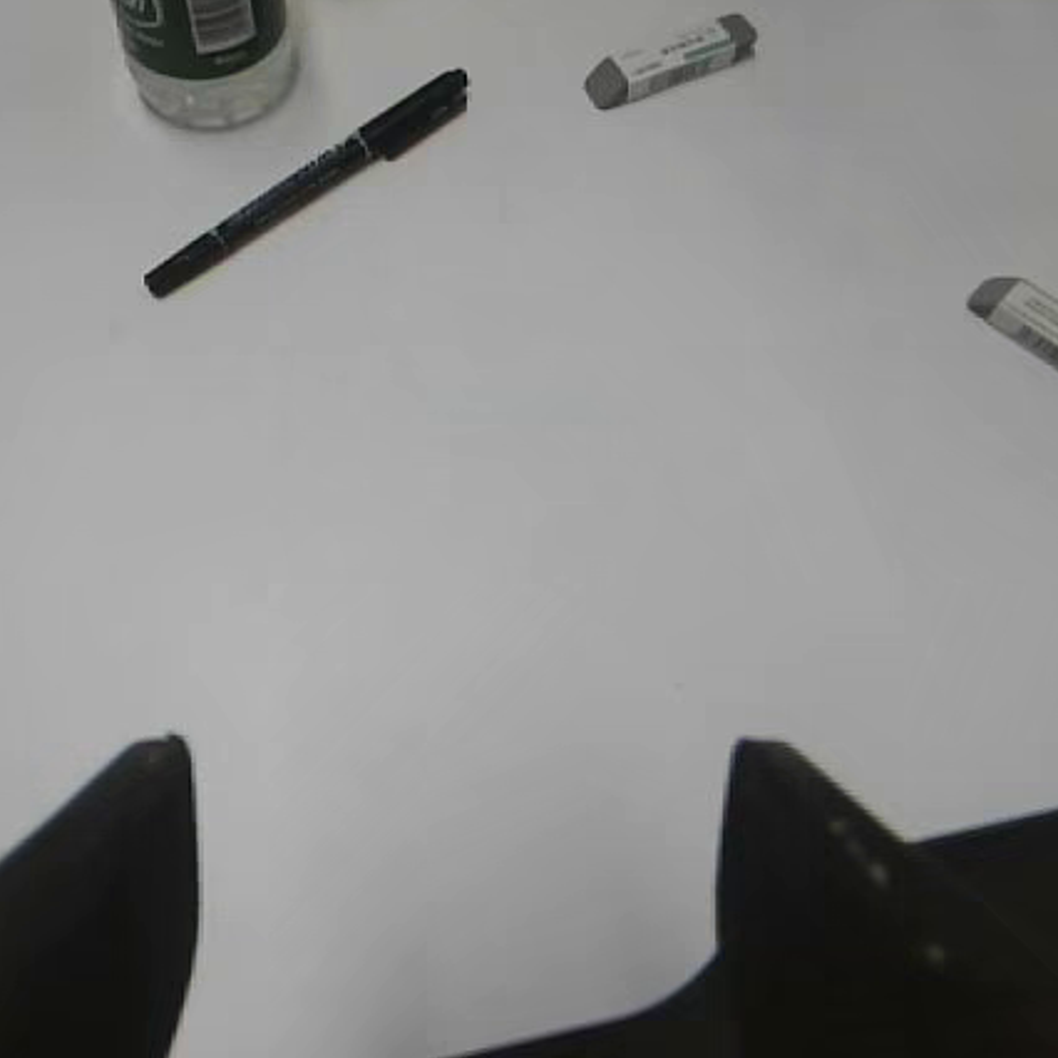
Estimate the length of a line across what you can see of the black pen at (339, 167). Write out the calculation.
True size ≈ 13.9 cm
Opposite edges: (152, 293), (468, 82)
Size in pixels = √((468 - 152)² + (293 - 82)²) = 380 px
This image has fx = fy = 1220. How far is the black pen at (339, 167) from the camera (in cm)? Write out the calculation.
Depth = focal length × true size / size in pixels = 1220 × 13.9 / 380 = 44.6 cm
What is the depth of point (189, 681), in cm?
34.9
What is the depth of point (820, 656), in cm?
35.2
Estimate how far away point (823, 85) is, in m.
0.456
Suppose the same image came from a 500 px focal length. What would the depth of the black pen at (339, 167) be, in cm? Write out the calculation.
Depth = focal length × true size / size in pixels = 500 × 13.9 / 380 = 18.3 cm
